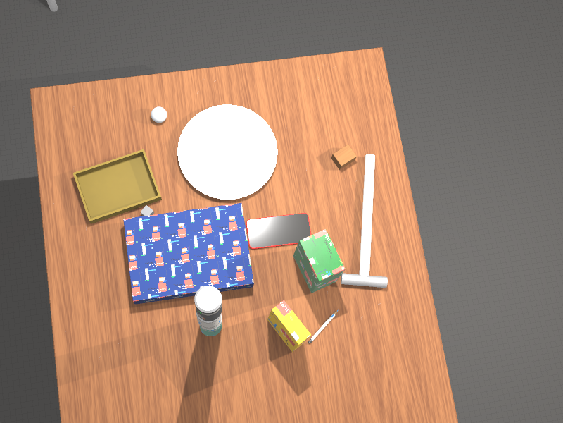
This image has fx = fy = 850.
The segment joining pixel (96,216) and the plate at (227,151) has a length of 36 centimetres.
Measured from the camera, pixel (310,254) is 191 centimetres away.
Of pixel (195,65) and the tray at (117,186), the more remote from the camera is pixel (195,65).
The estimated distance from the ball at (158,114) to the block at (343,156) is 47 centimetres.
